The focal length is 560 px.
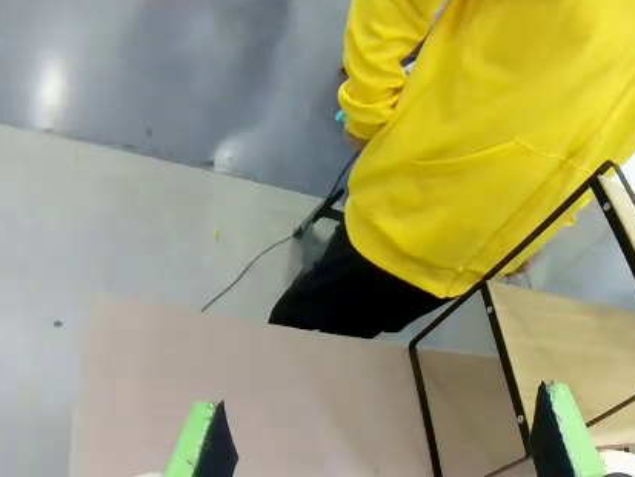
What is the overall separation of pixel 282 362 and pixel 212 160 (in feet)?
4.874

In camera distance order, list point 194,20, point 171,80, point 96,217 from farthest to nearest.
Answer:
point 194,20, point 171,80, point 96,217

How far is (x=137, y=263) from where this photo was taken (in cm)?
161.7

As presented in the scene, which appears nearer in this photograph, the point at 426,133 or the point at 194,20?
the point at 426,133

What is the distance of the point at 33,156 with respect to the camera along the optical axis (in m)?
1.673

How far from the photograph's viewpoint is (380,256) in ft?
2.814

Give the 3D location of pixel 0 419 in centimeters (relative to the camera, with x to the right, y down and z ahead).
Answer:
(-78.7, 44.4, 117.7)

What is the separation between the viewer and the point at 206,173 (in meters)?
1.952

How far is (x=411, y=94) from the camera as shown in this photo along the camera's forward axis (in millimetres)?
709

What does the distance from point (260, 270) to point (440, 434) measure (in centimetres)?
121.0

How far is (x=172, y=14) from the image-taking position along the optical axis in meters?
2.467

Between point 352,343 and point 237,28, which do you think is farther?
point 237,28

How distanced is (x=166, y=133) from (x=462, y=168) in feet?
4.922

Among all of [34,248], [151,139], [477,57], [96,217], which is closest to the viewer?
[477,57]

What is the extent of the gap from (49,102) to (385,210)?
155.2 centimetres

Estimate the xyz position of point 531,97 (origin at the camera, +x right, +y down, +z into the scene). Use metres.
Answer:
(0.260, -0.172, 0.632)

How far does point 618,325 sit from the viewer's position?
665 mm

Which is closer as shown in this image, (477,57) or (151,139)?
(477,57)

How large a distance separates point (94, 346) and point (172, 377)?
0.087m

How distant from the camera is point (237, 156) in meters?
2.069

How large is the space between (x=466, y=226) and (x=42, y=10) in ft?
7.189

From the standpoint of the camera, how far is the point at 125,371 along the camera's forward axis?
1.736 ft

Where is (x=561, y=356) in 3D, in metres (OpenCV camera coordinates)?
(0.274, 0.133, 0.576)
